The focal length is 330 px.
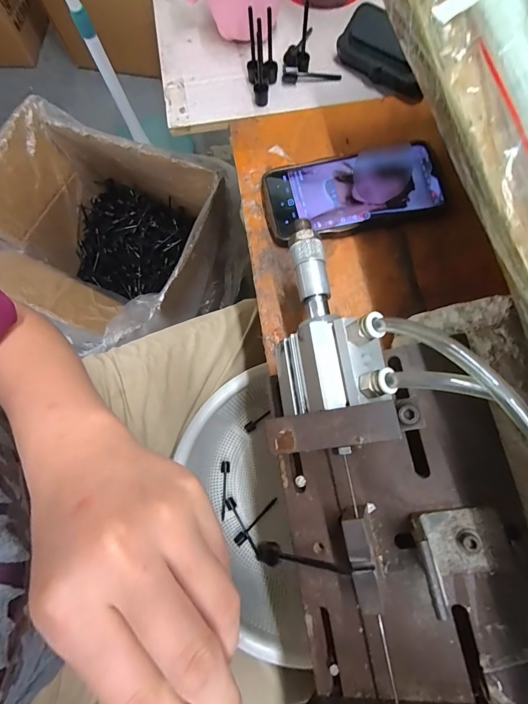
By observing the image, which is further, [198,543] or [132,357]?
[132,357]

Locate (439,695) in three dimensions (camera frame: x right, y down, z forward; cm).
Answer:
(10.4, 20.2, 19.4)

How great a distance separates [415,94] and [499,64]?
8.37 inches

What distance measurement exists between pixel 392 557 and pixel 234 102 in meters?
0.439

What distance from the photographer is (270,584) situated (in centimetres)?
47.0

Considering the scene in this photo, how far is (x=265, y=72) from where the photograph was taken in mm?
336

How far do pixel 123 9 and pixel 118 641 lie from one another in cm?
156.7

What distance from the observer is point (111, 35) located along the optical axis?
1.139 metres

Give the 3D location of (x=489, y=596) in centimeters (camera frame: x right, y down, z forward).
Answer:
(13.3, 14.4, 19.2)

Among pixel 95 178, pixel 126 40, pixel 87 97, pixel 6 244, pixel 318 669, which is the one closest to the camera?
pixel 318 669

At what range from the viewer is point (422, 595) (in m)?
0.204

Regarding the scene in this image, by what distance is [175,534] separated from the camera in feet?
0.430

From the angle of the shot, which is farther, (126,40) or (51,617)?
(126,40)

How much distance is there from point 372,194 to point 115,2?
4.334 ft

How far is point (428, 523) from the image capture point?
0.204m

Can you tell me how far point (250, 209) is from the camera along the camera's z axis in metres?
0.318

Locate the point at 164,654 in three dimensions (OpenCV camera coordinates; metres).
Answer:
(-0.032, 0.097, 0.109)

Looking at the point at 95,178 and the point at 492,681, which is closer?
the point at 492,681

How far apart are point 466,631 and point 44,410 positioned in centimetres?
27.7

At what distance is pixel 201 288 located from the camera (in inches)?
28.14

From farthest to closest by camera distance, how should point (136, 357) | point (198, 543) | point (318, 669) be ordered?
point (136, 357), point (318, 669), point (198, 543)

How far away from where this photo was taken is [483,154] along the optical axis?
0.156m

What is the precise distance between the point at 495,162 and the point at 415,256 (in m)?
0.147
